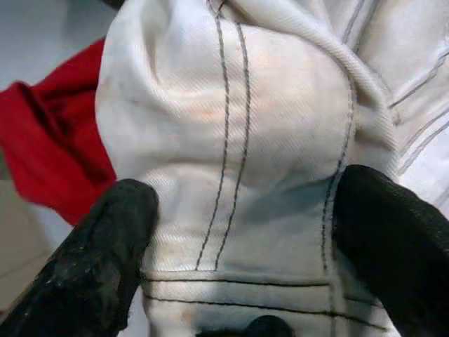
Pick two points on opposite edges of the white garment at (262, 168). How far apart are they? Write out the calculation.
True span: about 9.9 cm
Opposite edges: (114, 168), (395, 168)
Span in the image = 395 - 114 = 281 px
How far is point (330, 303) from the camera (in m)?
0.090
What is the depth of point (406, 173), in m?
0.117
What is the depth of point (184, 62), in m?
0.086
